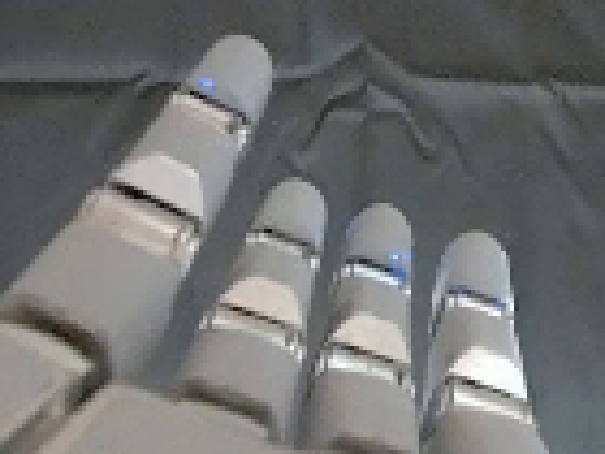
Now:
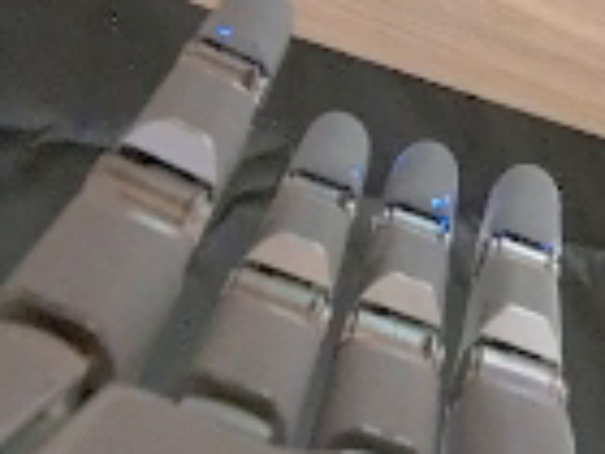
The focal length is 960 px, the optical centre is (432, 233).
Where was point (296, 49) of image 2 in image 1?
out of view
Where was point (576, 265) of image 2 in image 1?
out of view
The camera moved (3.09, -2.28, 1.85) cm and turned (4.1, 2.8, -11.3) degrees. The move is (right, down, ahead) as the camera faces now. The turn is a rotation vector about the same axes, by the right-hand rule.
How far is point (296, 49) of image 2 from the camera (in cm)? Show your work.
Match in image 1: out of view, so can't triangulate
Depth ≈ 52.7 cm
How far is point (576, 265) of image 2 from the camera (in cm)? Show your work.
Match in image 1: out of view, so can't triangulate
Depth ≈ 62.1 cm
